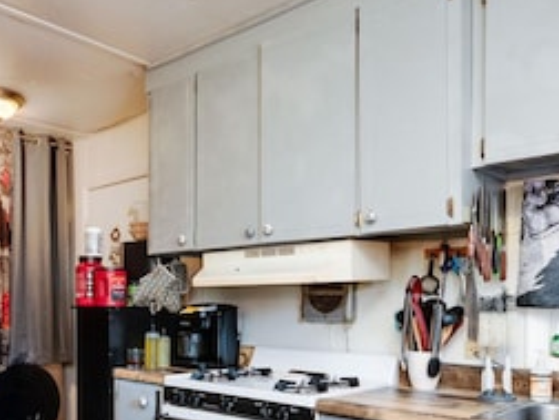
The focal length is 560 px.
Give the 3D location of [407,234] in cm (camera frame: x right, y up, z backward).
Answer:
(50, -12, -245)

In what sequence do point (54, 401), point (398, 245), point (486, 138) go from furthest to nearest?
1. point (54, 401)
2. point (398, 245)
3. point (486, 138)

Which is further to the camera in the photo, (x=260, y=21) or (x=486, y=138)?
(x=260, y=21)

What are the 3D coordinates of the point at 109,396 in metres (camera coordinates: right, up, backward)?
(-0.92, -1.00, -2.80)

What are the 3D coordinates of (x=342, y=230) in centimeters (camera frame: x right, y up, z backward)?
(24, -10, -245)

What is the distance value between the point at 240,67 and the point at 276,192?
2.14 feet

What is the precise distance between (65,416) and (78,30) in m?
2.84

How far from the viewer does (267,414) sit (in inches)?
84.4

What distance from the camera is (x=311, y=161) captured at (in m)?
2.56

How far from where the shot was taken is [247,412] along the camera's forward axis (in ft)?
7.23

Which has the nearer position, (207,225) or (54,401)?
(207,225)

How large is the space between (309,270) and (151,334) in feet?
3.30

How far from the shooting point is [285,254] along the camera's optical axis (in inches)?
103

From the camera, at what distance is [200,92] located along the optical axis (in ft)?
9.78

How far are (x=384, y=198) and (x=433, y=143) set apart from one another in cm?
26

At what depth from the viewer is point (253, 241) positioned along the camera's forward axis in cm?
268

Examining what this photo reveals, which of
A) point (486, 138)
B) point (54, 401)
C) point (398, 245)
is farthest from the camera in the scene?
point (54, 401)

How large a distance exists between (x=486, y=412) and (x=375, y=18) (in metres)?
1.55

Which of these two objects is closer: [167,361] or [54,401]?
[167,361]

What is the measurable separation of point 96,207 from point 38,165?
1.72ft

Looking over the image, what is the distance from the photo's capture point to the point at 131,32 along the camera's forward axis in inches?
112

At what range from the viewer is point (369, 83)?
8.05 ft

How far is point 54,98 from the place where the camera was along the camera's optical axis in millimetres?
3545
